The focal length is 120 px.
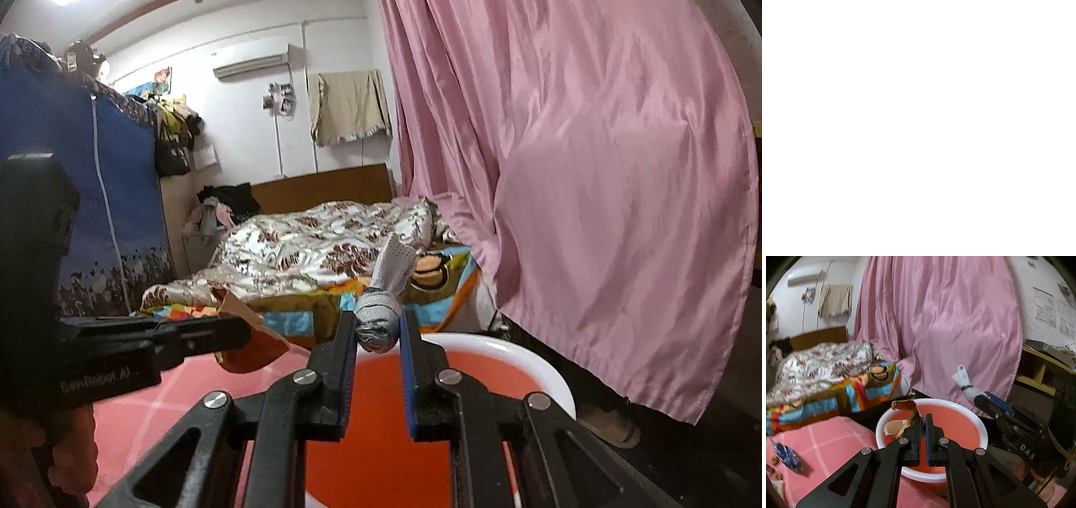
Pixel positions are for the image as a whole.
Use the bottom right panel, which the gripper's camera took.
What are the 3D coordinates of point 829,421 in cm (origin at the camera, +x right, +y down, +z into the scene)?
(-24.7, 9.3, 23.7)

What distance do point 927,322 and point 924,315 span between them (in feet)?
0.18

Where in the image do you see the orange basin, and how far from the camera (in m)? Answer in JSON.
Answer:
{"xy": [983, 430], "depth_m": 0.266}

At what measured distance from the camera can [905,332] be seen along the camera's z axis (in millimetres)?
1009

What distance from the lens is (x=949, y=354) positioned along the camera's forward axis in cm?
53.1

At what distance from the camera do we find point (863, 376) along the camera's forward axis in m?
0.64

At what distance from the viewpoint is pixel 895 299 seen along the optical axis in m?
0.99

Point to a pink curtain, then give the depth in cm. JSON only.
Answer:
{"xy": [950, 324], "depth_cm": 50.7}

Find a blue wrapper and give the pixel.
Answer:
[787,457]

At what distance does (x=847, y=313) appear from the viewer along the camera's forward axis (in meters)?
1.81

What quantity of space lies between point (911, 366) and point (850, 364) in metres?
0.48

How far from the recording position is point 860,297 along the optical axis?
4.108ft

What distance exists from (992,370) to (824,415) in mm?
812

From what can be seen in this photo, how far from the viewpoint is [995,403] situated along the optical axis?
0.14 meters

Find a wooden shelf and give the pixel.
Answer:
(1043, 370)

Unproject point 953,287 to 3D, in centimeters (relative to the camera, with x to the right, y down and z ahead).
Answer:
(19.1, -59.9, 51.3)

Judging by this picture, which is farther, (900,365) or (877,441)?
(900,365)

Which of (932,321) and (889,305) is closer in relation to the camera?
(932,321)

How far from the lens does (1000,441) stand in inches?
29.02

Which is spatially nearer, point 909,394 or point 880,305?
point 909,394

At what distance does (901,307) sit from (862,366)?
2.368ft
